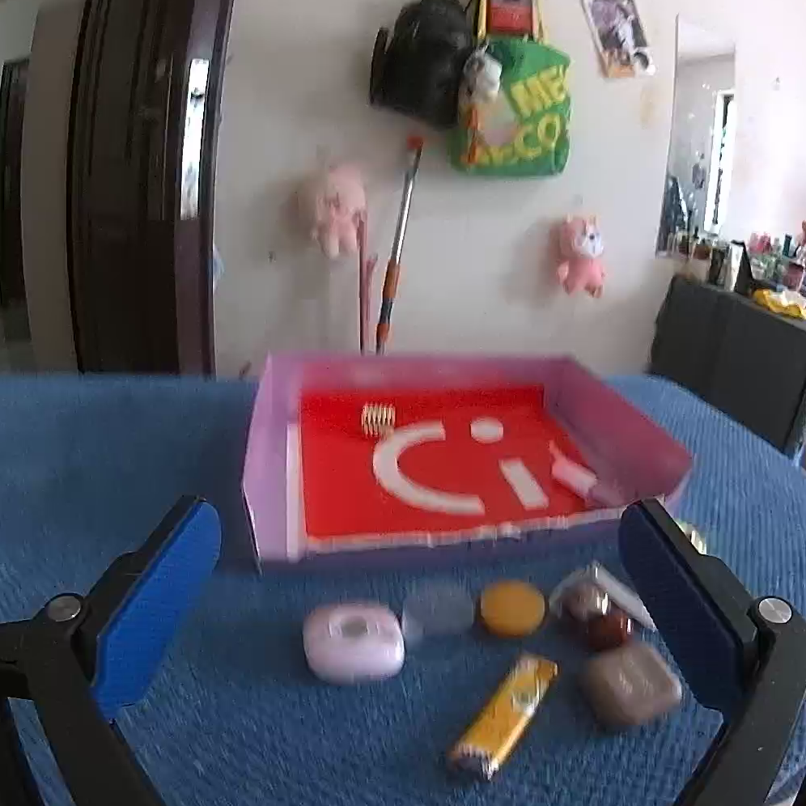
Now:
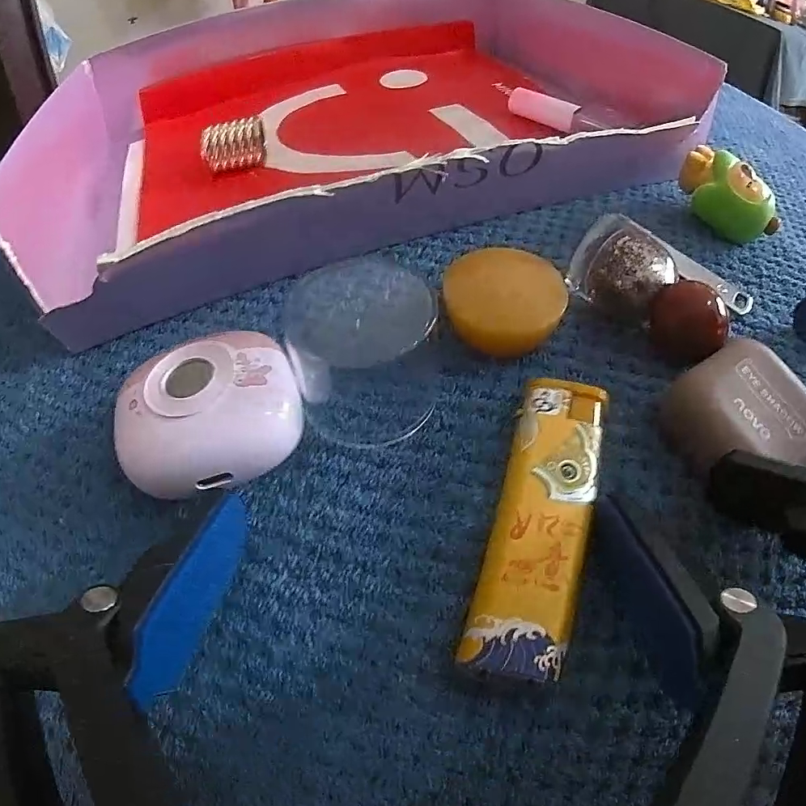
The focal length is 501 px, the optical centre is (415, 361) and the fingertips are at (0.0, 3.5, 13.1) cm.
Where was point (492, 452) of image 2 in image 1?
[490, 680]
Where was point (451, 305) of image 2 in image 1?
[483, 612]
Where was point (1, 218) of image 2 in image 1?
[250, 500]
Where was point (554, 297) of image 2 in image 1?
[537, 614]
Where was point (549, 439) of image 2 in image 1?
[520, 680]
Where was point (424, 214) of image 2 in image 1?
[480, 556]
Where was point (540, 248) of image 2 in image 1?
[540, 582]
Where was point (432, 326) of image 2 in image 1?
[472, 621]
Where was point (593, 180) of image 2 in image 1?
[588, 539]
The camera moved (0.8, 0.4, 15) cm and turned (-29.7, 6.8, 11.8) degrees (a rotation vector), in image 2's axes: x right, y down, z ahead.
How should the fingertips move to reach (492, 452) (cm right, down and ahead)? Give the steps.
Same point in image 1: (490, 680)
Lens distortion: too large to triangulate
Depth by eye ≈ 12.8 cm
Right of the camera = (x - centre x) · depth / focal length = (492 - 415) · 12.8 / 501 = 2.0 cm
Down from the camera = (y - centre y) · depth / focal length = (452 - 361) · 12.8 / 501 = 2.3 cm
From the fingertips = (right, down, depth) - fingertips = (2.0, 2.3, 12.8) - (0.0, 3.5, 13.1) = (2.0, -1.2, -0.3) cm
Between the fingers? maybe
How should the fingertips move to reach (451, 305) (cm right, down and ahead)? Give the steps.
Same point in image 1: (483, 612)
Lens distortion: too large to triangulate
Depth by eye ≈ 14.1 cm
Right of the camera = (x - centre x) · depth / focal length = (451 - 415) · 14.1 / 501 = 1.0 cm
Down from the camera = (y - centre y) · depth / focal length = (305 - 361) · 14.1 / 501 = -1.6 cm
From the fingertips = (right, down, depth) - fingertips = (1.0, -1.6, 14.1) - (0.0, 3.5, 13.1) = (1.0, -5.1, 1.0) cm
Between the fingers? no
